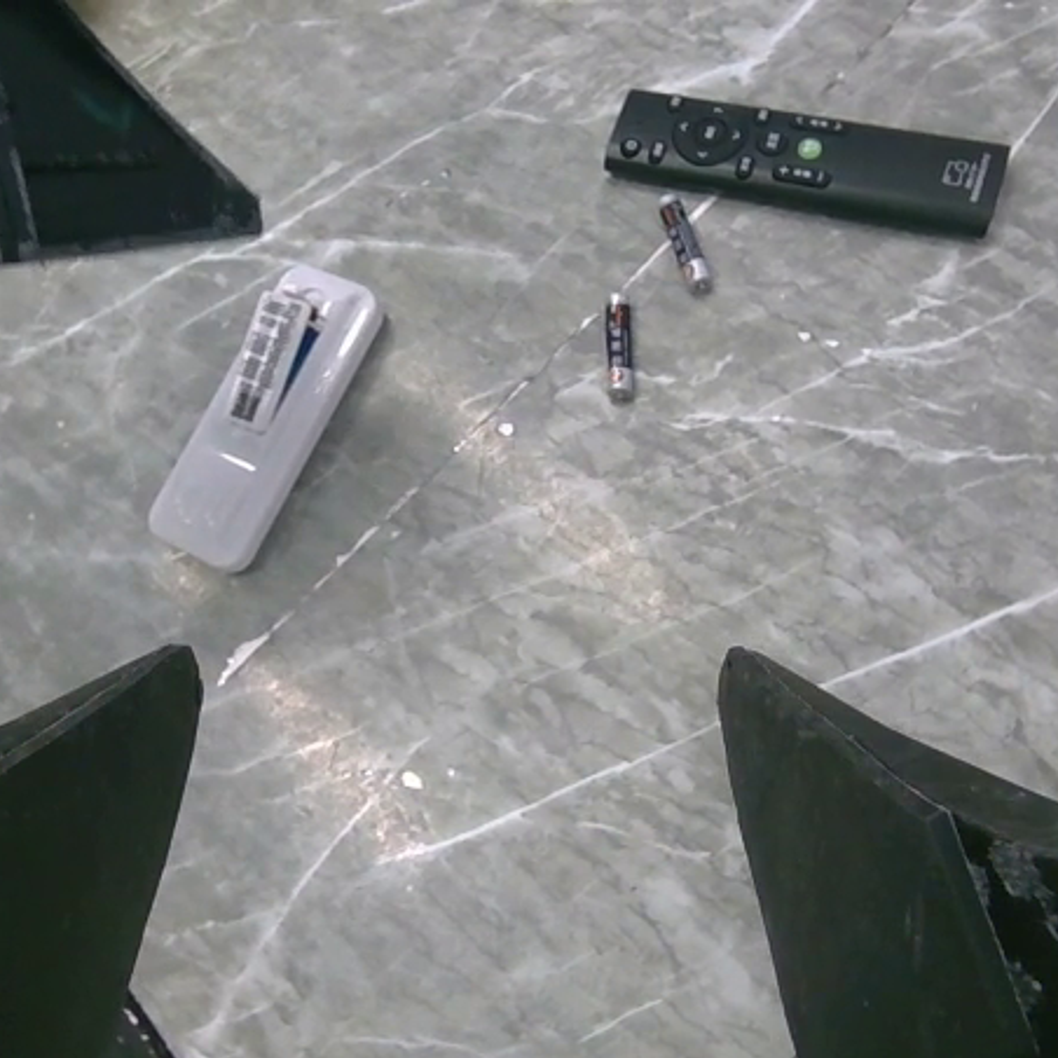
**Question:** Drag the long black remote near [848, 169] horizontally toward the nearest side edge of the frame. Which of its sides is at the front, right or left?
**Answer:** right

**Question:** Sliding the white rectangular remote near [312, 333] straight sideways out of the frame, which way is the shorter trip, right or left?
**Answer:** left

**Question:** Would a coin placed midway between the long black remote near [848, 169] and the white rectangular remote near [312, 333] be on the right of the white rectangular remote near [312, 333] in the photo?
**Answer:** yes

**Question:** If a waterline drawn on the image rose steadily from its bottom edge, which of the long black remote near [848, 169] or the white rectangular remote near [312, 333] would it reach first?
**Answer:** the white rectangular remote

